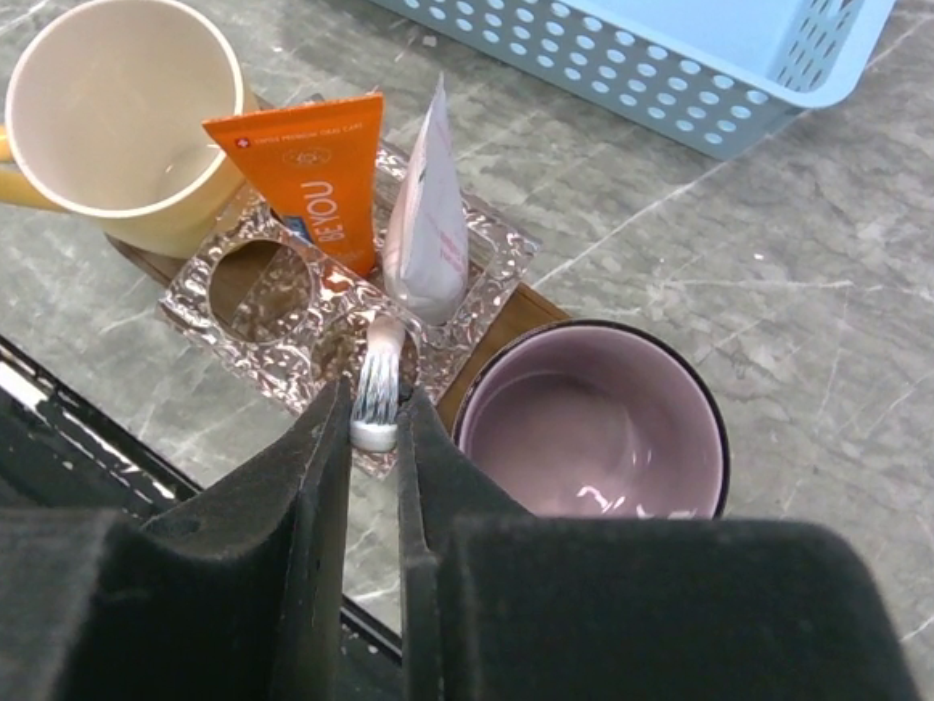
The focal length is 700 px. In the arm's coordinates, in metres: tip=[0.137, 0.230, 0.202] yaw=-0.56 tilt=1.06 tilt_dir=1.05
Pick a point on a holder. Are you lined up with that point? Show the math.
Holder: pixel (335, 346)
Going straight down, the gripper lands at: (374, 399)
Error right in the image: about -0.024 m
Error up in the image: about 0.024 m
Image right, in the arm's axes = (cos(yaw), sin(yaw)) = (cos(-0.56), sin(-0.56)) = (0.847, -0.531)
Image up, in the arm's axes = (-sin(yaw), cos(yaw)) = (0.531, 0.847)
Move = error right * image right + error up * image up = -0.024 * (0.847, -0.531) + 0.024 * (0.531, 0.847) = (-0.008, 0.033) m
Target = tip + move = (0.137, 0.230) + (-0.008, 0.033) = (0.129, 0.263) m
Distance to move = sqrt((-0.008)^2 + 0.033^2) = 0.034 m
Lined up (within 0.02 m)? 0.034 >= 0.02, so no
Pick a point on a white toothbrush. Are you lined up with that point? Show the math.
White toothbrush: pixel (375, 385)
Going straight down, the gripper lands at: (374, 399)
Error right in the image: about 0.001 m
Error up in the image: about 0.002 m
Image right, in the arm's axes = (cos(yaw), sin(yaw)) = (cos(-0.56), sin(-0.56)) = (0.847, -0.531)
Image up, in the arm's axes = (-sin(yaw), cos(yaw)) = (0.531, 0.847)
Move = error right * image right + error up * image up = 0.001 * (0.847, -0.531) + 0.002 * (0.531, 0.847) = (0.002, 0.001) m
Target = tip + move = (0.137, 0.230) + (0.002, 0.001) = (0.139, 0.231) m
Distance to move = sqrt(0.002^2 + 0.001^2) = 0.002 m
Lined up (within 0.02 m)? 0.002 < 0.02, so yes
